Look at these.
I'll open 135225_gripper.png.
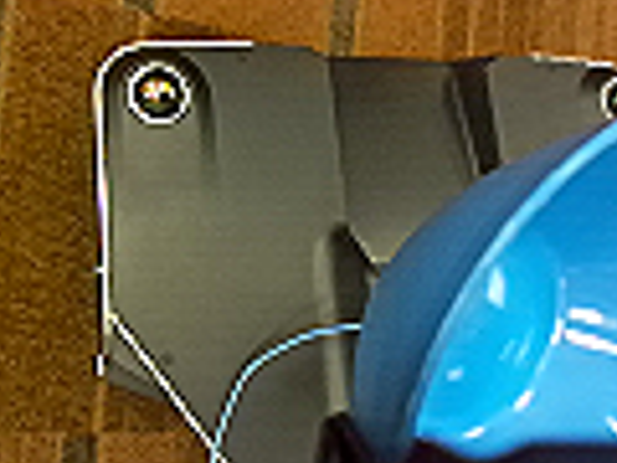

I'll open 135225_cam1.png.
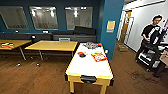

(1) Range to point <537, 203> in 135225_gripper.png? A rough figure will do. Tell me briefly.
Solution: Estimated at 10 cm.
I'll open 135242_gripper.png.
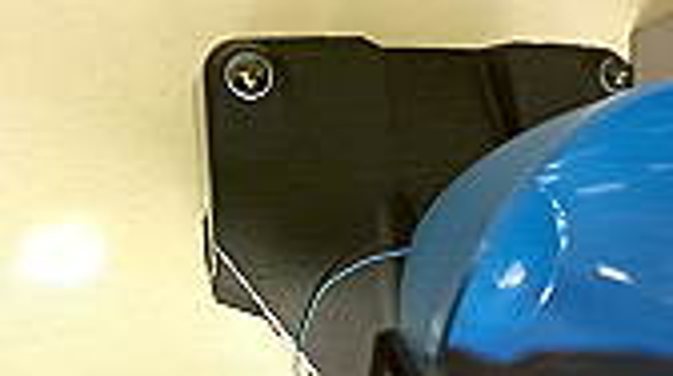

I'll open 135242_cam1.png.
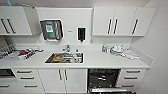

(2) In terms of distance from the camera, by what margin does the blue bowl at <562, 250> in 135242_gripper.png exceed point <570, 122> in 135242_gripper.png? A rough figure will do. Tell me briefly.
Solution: My estimate is 5 cm.
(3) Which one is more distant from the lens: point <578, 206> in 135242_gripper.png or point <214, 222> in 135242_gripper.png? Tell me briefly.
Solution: Point <214, 222> in 135242_gripper.png lies farther out.
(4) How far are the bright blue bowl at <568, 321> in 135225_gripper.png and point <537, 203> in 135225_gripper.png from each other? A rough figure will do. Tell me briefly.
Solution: Best guess: 10 cm.
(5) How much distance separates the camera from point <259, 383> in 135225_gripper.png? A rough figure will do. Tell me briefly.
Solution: Looks like 39 cm.
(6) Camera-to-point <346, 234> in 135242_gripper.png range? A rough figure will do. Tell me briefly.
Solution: The camera is 42 cm from point <346, 234> in 135242_gripper.png.
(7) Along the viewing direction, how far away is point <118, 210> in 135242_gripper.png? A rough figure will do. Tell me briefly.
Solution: 61 cm, roughly.
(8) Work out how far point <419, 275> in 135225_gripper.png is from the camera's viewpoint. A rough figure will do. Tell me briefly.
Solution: 13 cm, roughly.
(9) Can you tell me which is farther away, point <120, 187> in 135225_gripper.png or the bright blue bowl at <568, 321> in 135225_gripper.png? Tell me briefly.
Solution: It's point <120, 187> in 135225_gripper.png.
